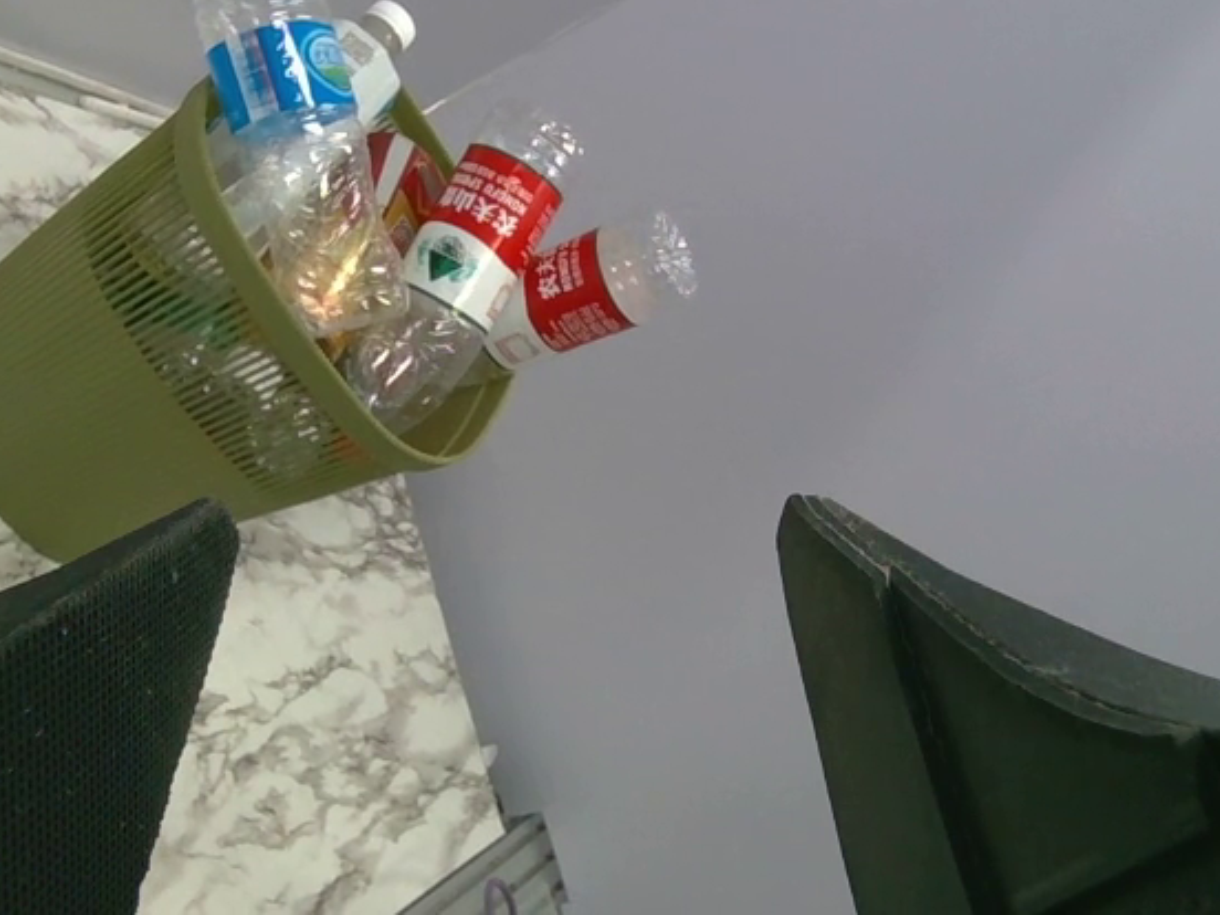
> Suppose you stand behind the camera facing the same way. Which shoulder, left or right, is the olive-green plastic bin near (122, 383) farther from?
right
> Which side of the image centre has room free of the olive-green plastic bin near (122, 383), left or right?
right
